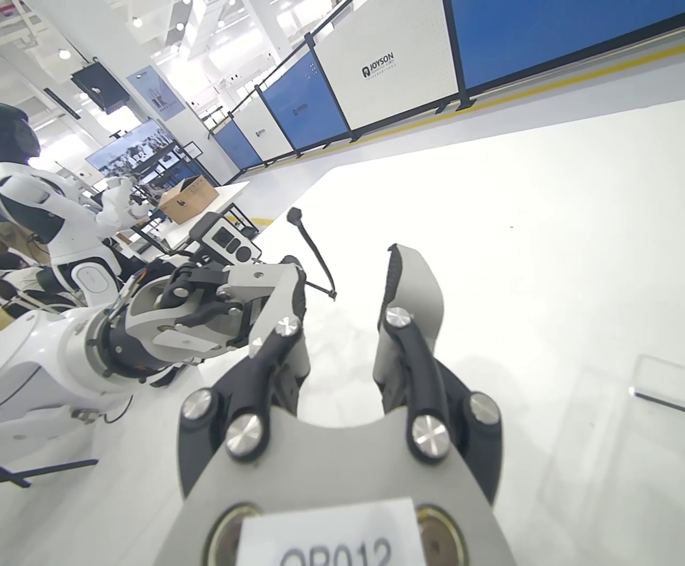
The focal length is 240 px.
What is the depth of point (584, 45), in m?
1.439
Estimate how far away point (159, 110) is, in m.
3.795
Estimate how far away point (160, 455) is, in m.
1.273
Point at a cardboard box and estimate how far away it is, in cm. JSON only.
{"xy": [184, 201], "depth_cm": 148.5}
